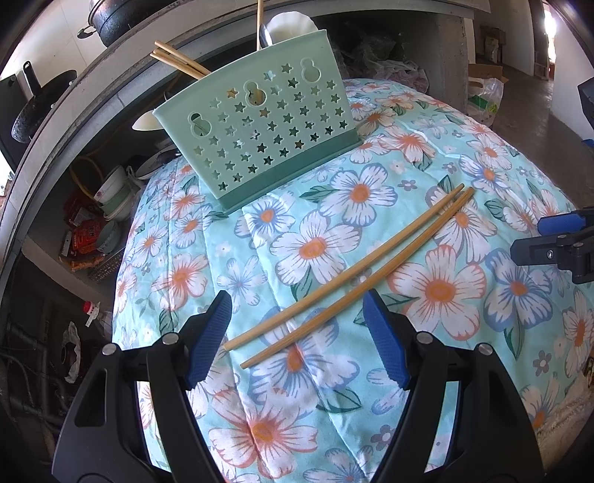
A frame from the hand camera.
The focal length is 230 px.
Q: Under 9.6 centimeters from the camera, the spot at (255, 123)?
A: No
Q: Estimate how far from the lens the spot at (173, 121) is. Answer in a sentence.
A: The range from the camera to the spot at (173, 121) is 16.7 centimeters.
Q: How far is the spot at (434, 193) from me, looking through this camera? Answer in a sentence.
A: The spot at (434, 193) lies at roughly 17.1 centimeters from the camera.
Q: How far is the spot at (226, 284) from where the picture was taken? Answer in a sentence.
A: The distance from the camera to the spot at (226, 284) is 18.8 centimeters.
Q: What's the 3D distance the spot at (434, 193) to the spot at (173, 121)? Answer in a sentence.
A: Measured in 3D, the distance from the spot at (434, 193) to the spot at (173, 121) is 24.2 centimeters.
